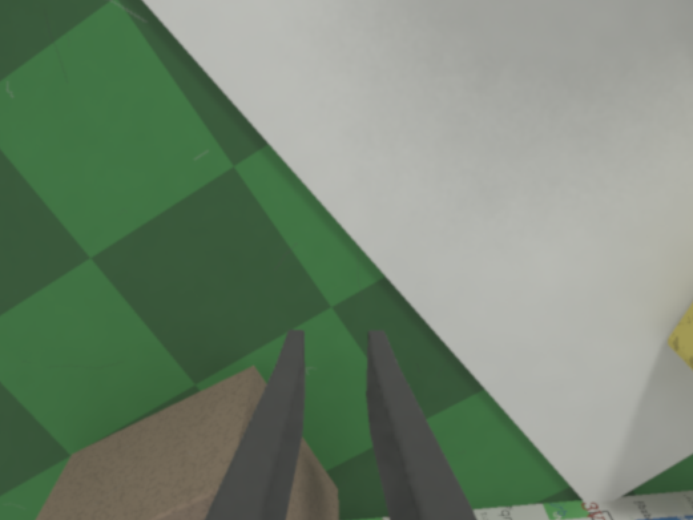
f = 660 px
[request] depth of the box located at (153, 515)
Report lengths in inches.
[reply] I'd estimate 6.5 inches.
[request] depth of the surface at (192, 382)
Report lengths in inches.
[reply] I'd estimate 8.4 inches.
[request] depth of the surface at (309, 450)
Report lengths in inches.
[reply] I'd estimate 8.8 inches.
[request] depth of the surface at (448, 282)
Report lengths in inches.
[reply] I'd estimate 7.9 inches.
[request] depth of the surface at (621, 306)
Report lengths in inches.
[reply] I'd estimate 8.1 inches.
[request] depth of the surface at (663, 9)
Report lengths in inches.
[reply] I'd estimate 6.9 inches.
